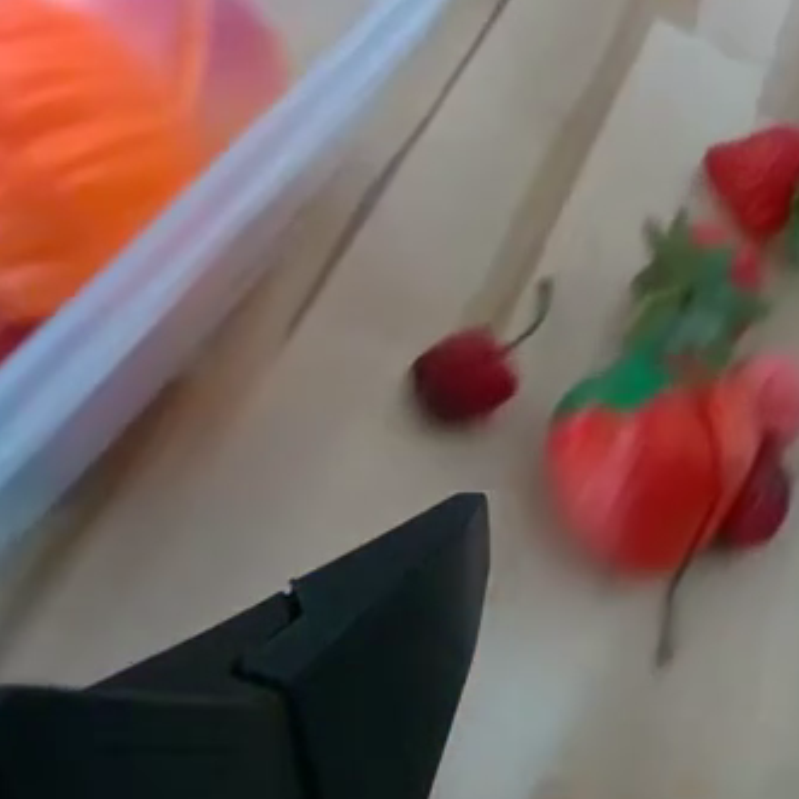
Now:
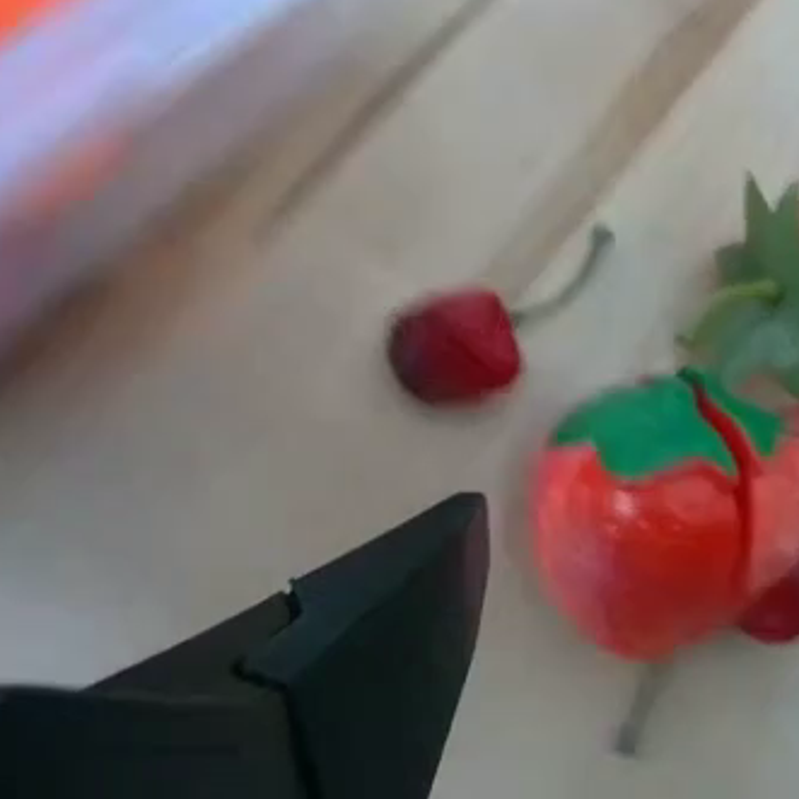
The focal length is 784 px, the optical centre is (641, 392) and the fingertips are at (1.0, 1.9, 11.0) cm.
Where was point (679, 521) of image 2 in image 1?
[668, 449]
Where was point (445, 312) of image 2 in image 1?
[456, 347]
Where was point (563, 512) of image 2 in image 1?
[580, 464]
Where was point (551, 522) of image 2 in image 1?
[572, 476]
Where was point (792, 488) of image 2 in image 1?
[741, 418]
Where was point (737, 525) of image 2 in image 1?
[708, 449]
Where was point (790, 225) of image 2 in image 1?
[683, 241]
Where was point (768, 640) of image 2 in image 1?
[750, 549]
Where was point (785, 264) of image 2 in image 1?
[688, 268]
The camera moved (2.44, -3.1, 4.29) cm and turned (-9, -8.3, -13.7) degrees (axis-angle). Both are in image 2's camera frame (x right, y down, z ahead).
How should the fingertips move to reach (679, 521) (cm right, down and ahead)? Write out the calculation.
In image 1: (668, 449)
Lens distortion: small
With the camera's turn undone = (668, 449) rotated by (9, 8.3, 13.7) degrees = (782, 345)
Shift in y = 345 - 521 = -176 px
Pixels from centre = 345 - 392 = -47 px
Depth = (focal length * move down - pixels from centre * move ahead) / shift = (784 * (-3.1) - (-47) * 4.29) / (-176) = (-2430.4 - (-201.63)) / (-176) = -2228.77 / (-176) = 12.7 cm
Right of the camera = (x - centre x) * depth / focal length = (679 - 641) * 12.7 / 784 = 0.6 cm
Down from the camera = (y - centre y) * depth / focal length = (521 - 392) * 12.7 / 784 = 2.1 cm
Offset = (right, down, depth) - fingertips = (0.6, 2.1, 12.7) - (1.0, 1.9, 11.0) = (-0.4, 0.2, 1.7) cm
Between the fingers? no
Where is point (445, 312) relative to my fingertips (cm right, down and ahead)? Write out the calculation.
In image 1: (456, 347)
Lens distortion: small
With the camera's turn undone = (456, 347) rotated by (9, 8.3, 13.7) degrees = (599, 195)
Shift in x = 599 - 445 = 154 px
Pixels from centre = 599 - 641 = -42 px
Depth = (focal length * move right - pixels from centre * move ahead) / shift = (784 * 2.44 - (-42) * 4.29) / 154 = (1912.96 - (-180.18)) / 154 = 2093.14 / 154 = 13.6 cm
Right of the camera = (x - centre x) * depth / focal length = (445 - 641) * 13.6 / 784 = -3.4 cm
Down from the camera = (y - centre y) * depth / focal length = (312 - 392) * 13.6 / 784 = -1.4 cm
Offset = (right, down, depth) - fingertips = (-3.4, -1.4, 13.6) - (1.0, 1.9, 11.0) = (-4.4, -3.3, 2.6) cm
Between the fingers? no
